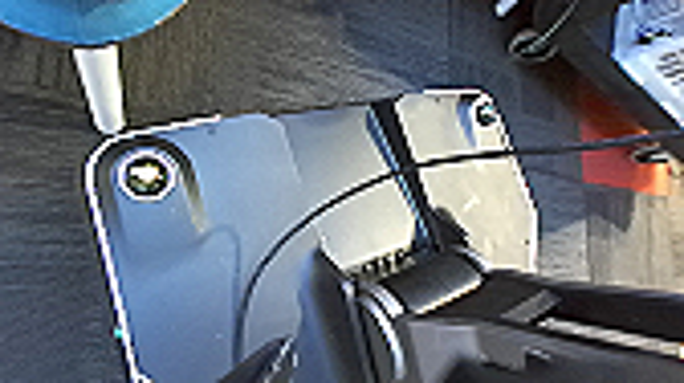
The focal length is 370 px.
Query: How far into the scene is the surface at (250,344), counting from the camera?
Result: Roughly 426 mm
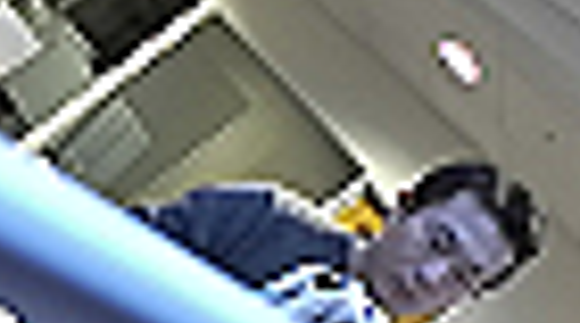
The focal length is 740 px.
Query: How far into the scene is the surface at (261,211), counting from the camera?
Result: Roughly 1143 mm
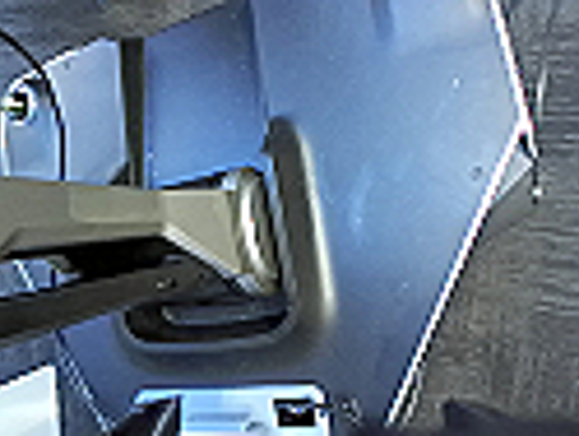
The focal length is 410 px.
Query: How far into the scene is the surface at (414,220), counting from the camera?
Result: Roughly 399 mm
